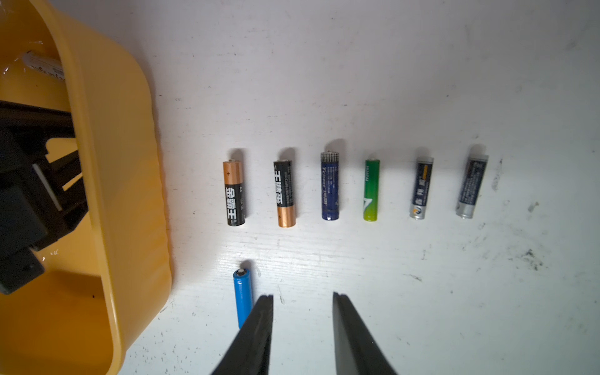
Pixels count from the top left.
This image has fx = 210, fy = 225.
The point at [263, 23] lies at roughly 14.8 cm from the camera.
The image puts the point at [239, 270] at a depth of 17.8 cm.
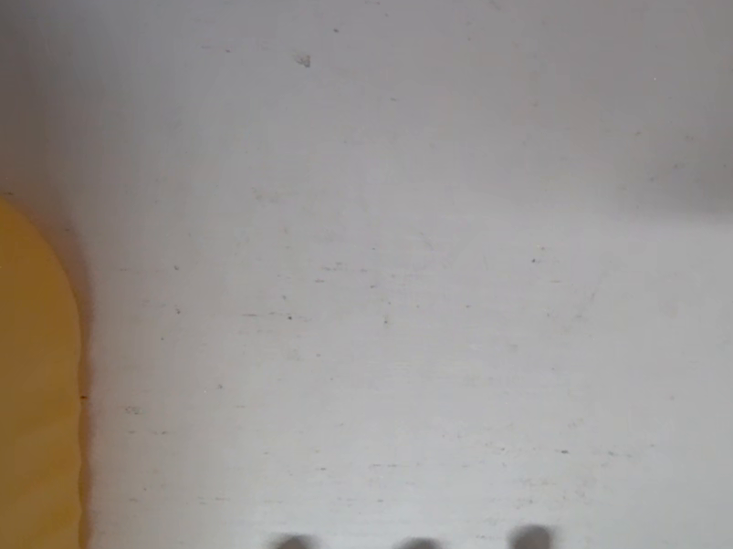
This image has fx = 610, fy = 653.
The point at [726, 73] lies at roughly 15.1 cm from the camera.
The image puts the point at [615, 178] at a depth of 16.2 cm.
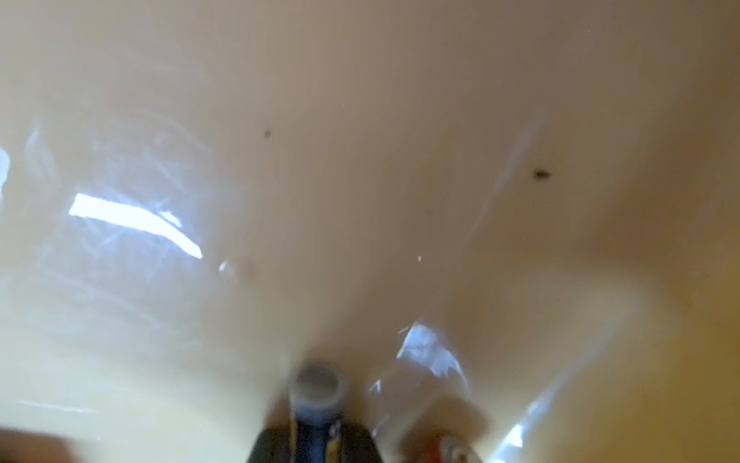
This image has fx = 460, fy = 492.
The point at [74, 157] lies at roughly 6.3 cm from the camera.
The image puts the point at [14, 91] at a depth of 5.7 cm.
